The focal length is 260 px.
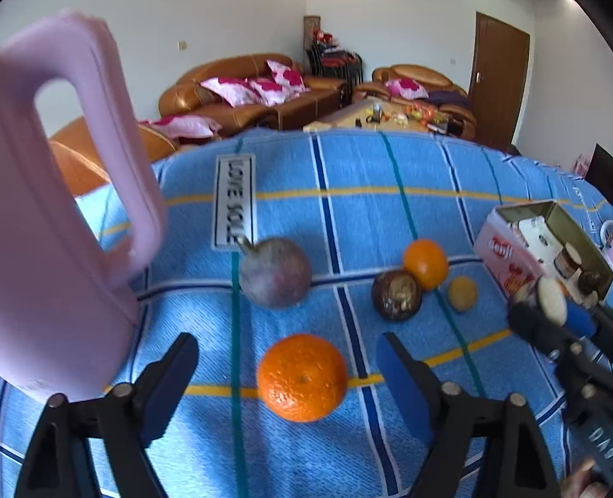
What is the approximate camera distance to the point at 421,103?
247.1 cm

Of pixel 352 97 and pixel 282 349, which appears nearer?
pixel 282 349

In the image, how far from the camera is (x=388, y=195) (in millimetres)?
233

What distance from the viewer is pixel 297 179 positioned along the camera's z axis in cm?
22.8

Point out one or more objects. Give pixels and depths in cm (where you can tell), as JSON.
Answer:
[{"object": "cluttered low coffee table", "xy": [379, 117], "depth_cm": 151.7}, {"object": "brown wooden door", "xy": [498, 81]}]

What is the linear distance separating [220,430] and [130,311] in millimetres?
109

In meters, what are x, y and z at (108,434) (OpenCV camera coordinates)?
(-0.050, 0.047, 0.039)

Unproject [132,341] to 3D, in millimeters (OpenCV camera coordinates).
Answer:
(-126, 66, 150)

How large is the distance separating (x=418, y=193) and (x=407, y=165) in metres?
0.034

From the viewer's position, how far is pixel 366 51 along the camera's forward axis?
3015 millimetres

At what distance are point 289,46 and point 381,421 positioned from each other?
4078 millimetres

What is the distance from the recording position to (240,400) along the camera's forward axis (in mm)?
126

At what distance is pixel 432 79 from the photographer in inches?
104.66

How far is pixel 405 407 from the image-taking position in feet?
0.239

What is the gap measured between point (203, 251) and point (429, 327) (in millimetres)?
179

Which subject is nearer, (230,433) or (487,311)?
(230,433)

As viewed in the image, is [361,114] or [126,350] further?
[361,114]

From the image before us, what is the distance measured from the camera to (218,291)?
176 millimetres
